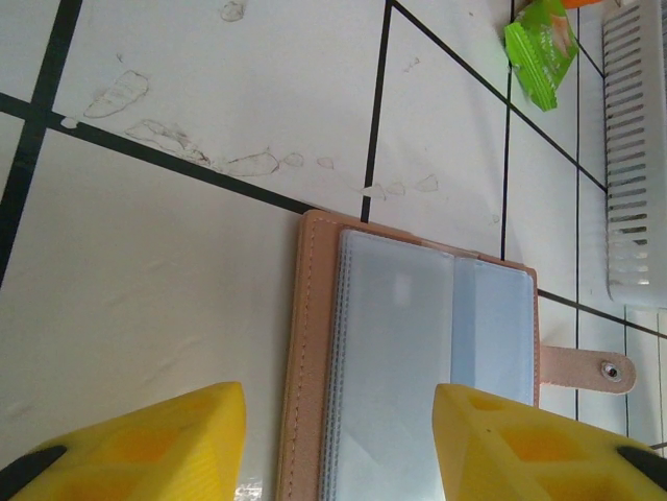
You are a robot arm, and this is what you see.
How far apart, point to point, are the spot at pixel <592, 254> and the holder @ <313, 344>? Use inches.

10.2 in

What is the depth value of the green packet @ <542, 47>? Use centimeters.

22.9 cm

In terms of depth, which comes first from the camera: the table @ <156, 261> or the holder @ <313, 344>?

The table

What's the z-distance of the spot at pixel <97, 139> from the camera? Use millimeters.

96 mm

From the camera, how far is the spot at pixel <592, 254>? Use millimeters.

295 mm

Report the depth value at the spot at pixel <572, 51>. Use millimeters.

258 mm

